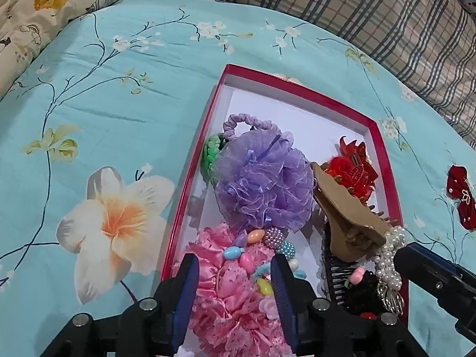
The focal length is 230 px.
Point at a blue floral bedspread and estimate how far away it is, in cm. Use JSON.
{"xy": [59, 199], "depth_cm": 15.6}
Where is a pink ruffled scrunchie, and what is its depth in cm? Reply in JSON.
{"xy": [235, 323], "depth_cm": 11.3}
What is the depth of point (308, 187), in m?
0.17
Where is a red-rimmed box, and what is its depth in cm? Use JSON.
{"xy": [317, 120], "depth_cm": 26.8}
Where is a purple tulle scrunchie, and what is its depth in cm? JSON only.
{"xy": [263, 176], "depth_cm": 14.3}
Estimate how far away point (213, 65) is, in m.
0.26
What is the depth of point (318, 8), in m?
0.30
